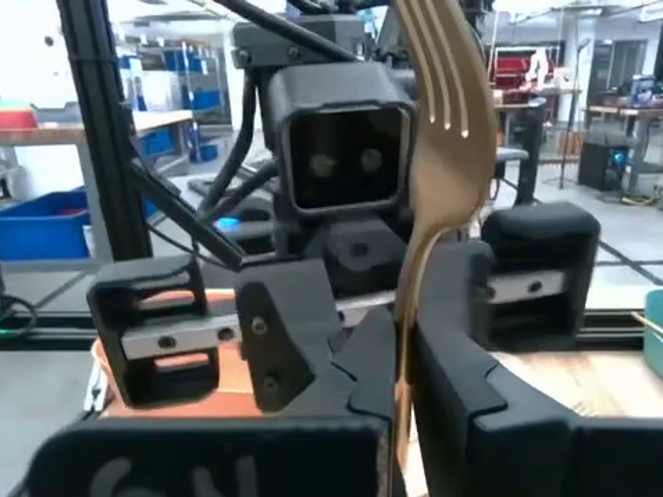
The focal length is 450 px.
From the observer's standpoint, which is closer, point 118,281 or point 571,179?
point 118,281

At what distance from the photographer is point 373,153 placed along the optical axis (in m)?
0.168

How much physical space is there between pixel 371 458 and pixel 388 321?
5.9 cm

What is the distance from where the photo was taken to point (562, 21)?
14.975ft

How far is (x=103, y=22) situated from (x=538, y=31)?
5246mm

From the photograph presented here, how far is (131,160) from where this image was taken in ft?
1.659

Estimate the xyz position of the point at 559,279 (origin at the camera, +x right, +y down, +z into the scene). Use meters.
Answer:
(0.092, 0.013, 0.175)

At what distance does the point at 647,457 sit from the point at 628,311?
2.181ft

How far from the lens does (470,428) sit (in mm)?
63

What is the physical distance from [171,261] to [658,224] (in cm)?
432.9

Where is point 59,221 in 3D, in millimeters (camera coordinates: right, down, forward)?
(-1452, -144, 2502)

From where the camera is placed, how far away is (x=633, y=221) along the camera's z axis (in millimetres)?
3612

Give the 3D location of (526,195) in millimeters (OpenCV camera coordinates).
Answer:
(1713, -470, 3860)

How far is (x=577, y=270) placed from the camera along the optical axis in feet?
0.564

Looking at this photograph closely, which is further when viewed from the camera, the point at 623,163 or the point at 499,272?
the point at 623,163

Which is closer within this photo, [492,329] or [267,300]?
[267,300]

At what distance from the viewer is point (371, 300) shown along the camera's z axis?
0.170 m

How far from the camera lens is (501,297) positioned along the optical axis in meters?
0.175

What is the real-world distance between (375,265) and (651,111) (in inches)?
199.49

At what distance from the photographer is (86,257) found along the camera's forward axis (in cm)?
255.3

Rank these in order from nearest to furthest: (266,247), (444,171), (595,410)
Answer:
(444,171)
(595,410)
(266,247)

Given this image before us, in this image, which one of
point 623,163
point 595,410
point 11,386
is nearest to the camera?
point 595,410

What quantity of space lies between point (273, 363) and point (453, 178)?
95 mm
